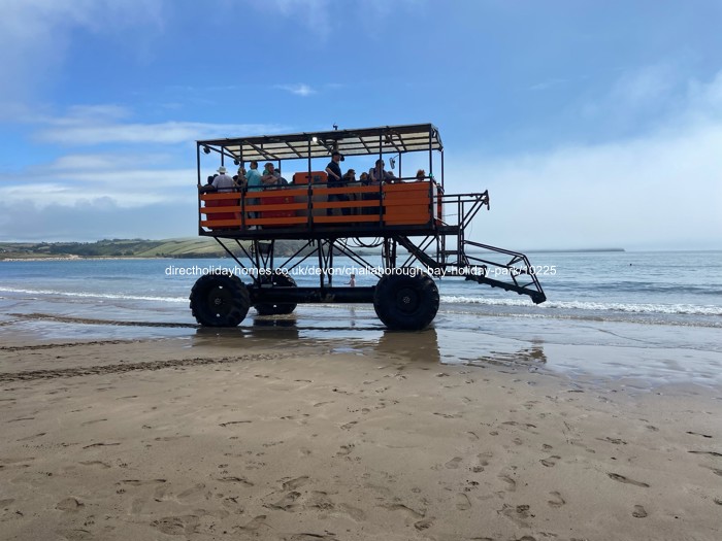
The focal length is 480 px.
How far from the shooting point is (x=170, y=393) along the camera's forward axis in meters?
5.70

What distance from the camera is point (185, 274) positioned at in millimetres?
51656

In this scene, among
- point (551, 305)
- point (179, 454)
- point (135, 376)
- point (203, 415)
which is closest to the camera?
point (179, 454)

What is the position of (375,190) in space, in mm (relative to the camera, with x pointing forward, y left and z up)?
(10367, -326, 1753)

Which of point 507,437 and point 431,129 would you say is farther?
point 431,129

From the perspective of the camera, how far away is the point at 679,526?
291 cm

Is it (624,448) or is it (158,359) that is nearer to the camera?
(624,448)

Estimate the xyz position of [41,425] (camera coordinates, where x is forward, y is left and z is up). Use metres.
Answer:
(4.57, 3.07, -1.49)

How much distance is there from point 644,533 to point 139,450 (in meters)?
3.70

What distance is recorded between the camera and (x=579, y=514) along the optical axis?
302 centimetres

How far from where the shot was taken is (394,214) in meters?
10.3

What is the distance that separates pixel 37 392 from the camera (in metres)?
5.80

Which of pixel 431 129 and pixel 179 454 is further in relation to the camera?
pixel 431 129

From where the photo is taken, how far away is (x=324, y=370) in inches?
273

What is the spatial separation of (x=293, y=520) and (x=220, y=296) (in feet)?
30.2

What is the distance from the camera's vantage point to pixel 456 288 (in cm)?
2831

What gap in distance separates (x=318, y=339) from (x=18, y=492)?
22.6ft

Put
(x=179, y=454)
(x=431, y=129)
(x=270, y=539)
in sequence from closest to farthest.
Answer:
(x=270, y=539) < (x=179, y=454) < (x=431, y=129)

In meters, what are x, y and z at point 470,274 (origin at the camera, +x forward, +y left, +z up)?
(11.16, -2.58, -0.10)

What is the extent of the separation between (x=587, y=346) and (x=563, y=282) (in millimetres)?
24295

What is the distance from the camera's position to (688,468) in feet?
12.1

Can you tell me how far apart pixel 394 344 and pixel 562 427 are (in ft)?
15.6

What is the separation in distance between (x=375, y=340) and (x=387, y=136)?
4869 mm
